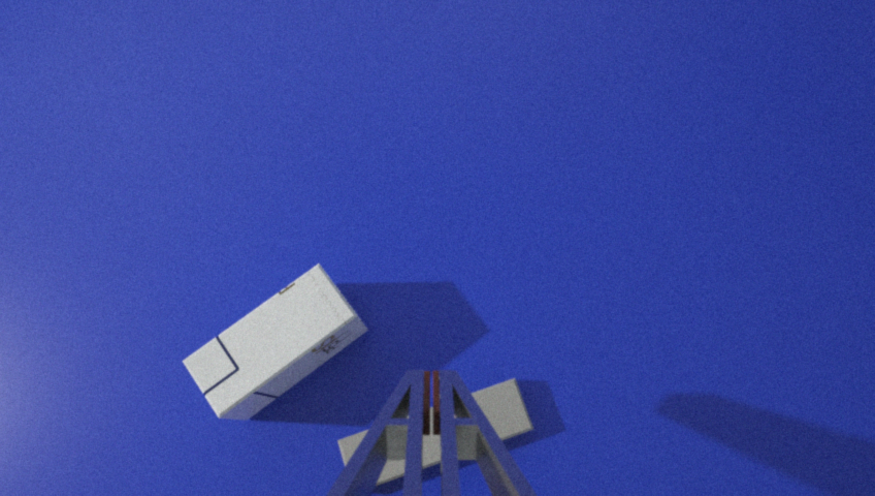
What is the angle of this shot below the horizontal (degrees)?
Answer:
roughly 74°
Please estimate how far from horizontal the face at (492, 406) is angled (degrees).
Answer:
roughly 0°
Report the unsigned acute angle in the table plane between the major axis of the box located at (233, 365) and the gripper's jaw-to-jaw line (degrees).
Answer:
roughly 37°
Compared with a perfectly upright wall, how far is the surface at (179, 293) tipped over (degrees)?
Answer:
roughly 90°
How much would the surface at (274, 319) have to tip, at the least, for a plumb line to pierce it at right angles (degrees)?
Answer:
roughly 0°
